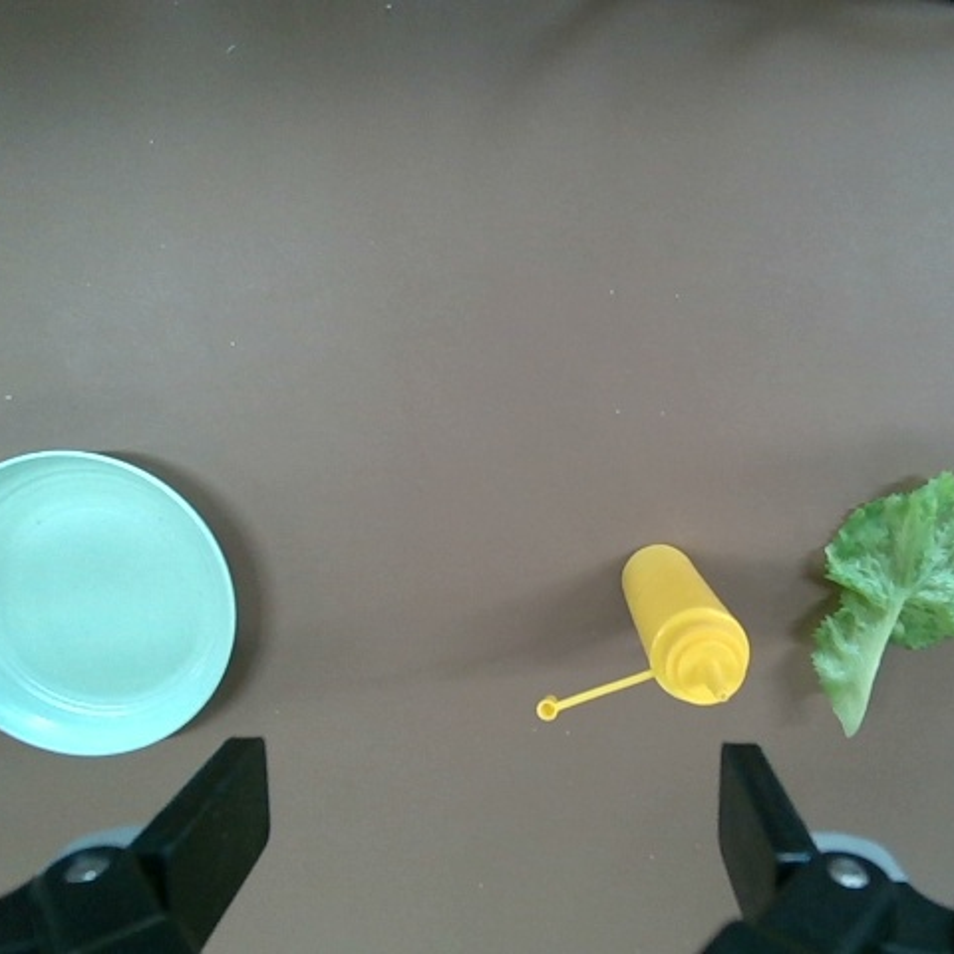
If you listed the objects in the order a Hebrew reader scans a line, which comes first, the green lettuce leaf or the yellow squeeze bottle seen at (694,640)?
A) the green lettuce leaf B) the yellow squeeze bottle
A)
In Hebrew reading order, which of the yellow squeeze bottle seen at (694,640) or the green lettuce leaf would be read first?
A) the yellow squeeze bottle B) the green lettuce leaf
B)
